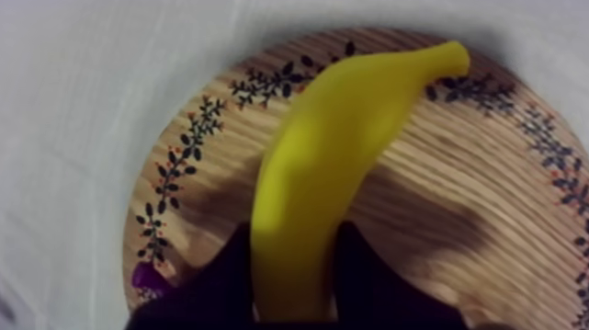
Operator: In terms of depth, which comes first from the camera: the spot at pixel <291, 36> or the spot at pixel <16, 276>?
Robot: the spot at pixel <291, 36>
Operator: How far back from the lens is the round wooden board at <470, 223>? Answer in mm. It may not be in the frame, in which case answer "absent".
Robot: Its depth is about 169 mm.
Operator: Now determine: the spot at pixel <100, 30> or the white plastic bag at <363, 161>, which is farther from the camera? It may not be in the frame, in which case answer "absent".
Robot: absent
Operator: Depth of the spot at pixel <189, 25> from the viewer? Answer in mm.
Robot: 205 mm or so.
